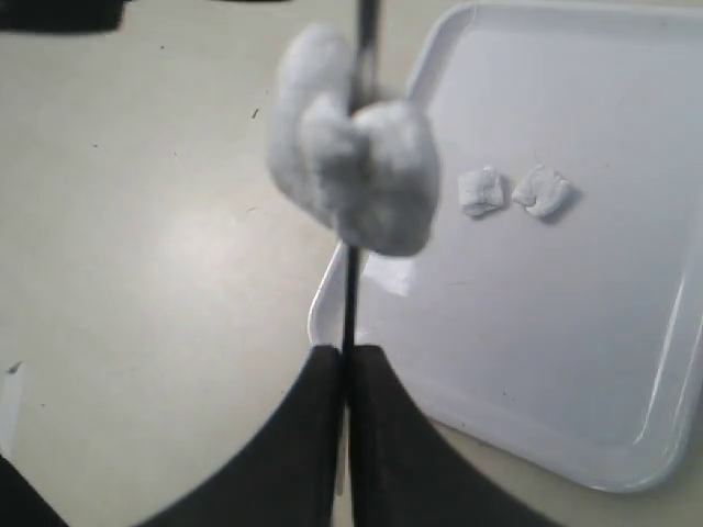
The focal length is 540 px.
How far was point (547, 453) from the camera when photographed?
0.841 ft

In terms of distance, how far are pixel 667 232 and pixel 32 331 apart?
1.422 feet

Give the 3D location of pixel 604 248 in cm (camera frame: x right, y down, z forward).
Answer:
(13.2, 0.4, 28.2)

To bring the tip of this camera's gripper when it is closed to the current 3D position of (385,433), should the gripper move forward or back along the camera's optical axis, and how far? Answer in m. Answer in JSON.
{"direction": "back", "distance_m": 0.039}

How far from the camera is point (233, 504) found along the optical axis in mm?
62

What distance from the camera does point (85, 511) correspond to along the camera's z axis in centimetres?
34.3

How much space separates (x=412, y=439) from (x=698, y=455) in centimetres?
22.2

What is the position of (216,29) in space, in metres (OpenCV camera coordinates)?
(-0.115, -0.183, 0.471)

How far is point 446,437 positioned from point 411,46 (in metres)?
0.259

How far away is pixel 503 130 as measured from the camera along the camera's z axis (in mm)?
330

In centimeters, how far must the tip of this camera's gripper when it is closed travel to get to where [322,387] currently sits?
2.6

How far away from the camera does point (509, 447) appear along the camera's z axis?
0.860 feet

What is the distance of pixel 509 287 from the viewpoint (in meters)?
0.294

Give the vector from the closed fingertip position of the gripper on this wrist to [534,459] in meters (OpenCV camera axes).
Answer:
(0.087, 0.071, 0.136)

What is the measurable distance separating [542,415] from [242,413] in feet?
0.561

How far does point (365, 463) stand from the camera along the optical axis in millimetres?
77

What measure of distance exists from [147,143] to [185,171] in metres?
0.056

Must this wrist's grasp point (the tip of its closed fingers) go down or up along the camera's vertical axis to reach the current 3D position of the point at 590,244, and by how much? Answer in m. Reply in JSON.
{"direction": "up", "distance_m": 0.030}

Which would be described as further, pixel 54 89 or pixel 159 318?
pixel 54 89

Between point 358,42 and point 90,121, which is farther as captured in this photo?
point 90,121

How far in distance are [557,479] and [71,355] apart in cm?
33.0

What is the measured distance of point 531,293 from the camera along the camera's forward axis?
288 mm

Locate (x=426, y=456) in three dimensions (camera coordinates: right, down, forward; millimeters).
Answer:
(11, 30, 75)

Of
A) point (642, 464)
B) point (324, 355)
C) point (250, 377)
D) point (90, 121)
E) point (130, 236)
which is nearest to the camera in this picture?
point (324, 355)

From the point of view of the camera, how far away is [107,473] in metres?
0.347

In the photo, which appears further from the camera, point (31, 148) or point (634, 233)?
point (31, 148)

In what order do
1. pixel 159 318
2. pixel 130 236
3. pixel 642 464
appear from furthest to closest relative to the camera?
pixel 130 236 > pixel 159 318 > pixel 642 464
